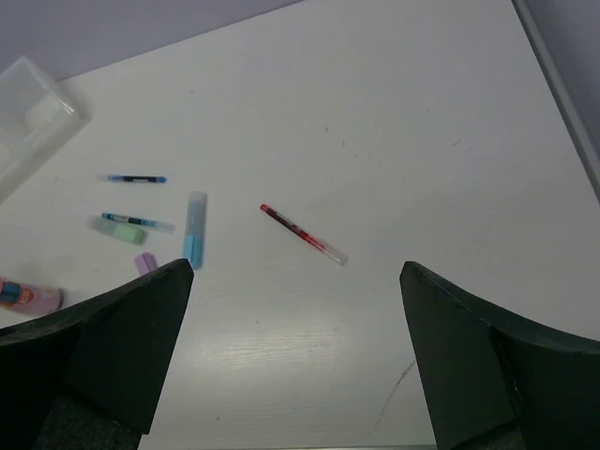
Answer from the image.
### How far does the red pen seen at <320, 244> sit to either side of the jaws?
Around 1.9 centimetres right.

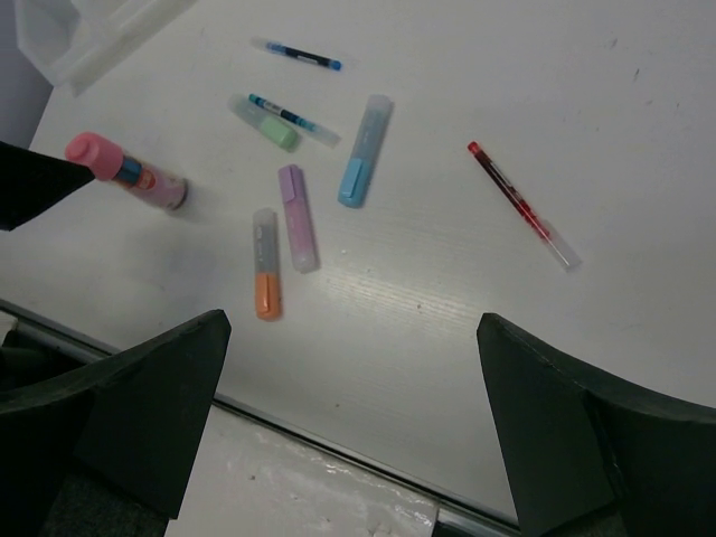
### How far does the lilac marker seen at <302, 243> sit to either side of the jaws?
Around 6.1 centimetres left.

